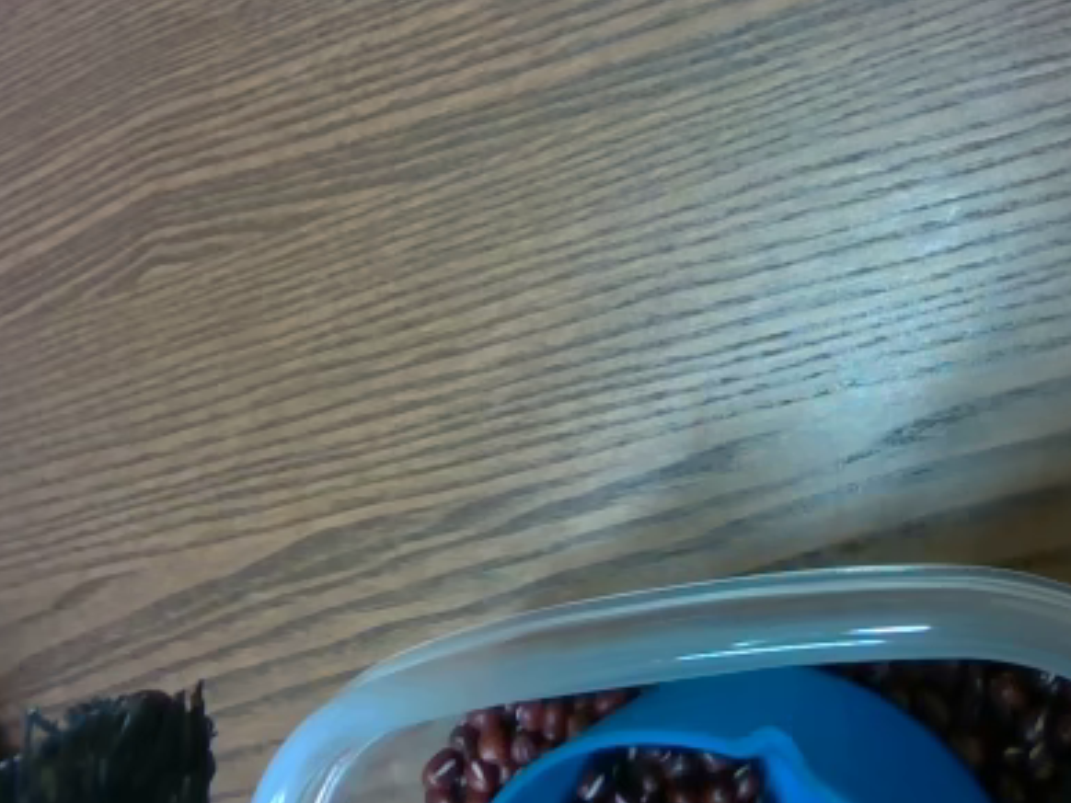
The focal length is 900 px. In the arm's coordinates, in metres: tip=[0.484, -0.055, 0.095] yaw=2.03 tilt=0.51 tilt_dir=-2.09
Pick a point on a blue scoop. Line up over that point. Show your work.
Blue scoop: pixel (881, 776)
Spot straight below the gripper: (715, 667)
Error right in the picture ≈ 0.022 m
Error up in the picture ≈ -0.013 m
Picture right, in the arm's axes = (cos(yaw), sin(yaw)) = (cos(2.03), sin(2.03)) = (-0.443, 0.896)
Picture up, in the arm's axes = (-sin(yaw), cos(yaw)) = (-0.896, -0.443)
Move = error right · picture right + error up · picture up = 0.022 · (-0.443, 0.896) + (-0.013) · (-0.896, -0.443) = (0.002, 0.025) m
Goal = tip + move = (0.484, -0.055) + (0.002, 0.025) = (0.486, -0.030) m
Length of the move = √(0.002² + 0.025²) = 0.025 m
Lined up before moving (within 0.02 m)? 0.025 ≥ 0.02, so no
